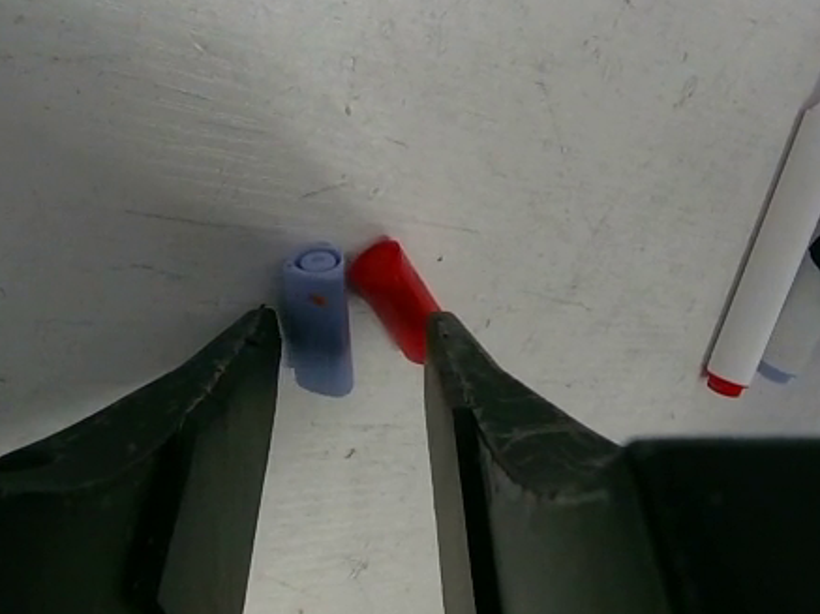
Find: distance between gripper tips and the blue cap at column 316, row 320. (in cm) Return JSON.
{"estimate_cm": 0.7}

How much does the wrist need to advance for the fingertips to be even with the small red pen cap at column 381, row 275? (in cm) Return JSON.
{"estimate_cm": 0.8}

how far left-right is the small red pen cap at column 381, row 275 relative to the hand
(in cm) Return JSON. Count right as positive.
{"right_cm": 0.7}

